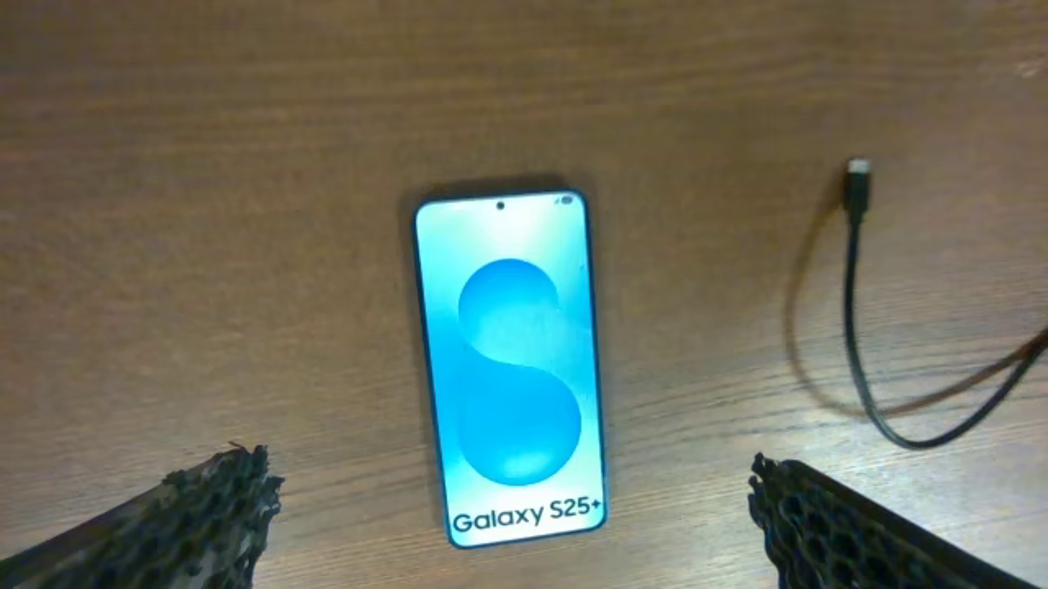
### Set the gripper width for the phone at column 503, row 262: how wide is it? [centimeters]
My estimate is 7.4 centimeters.

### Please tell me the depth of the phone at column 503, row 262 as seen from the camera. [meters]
Estimated at 0.230 meters.

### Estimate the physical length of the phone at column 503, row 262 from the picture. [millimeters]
Roughly 157 millimeters at its longest.

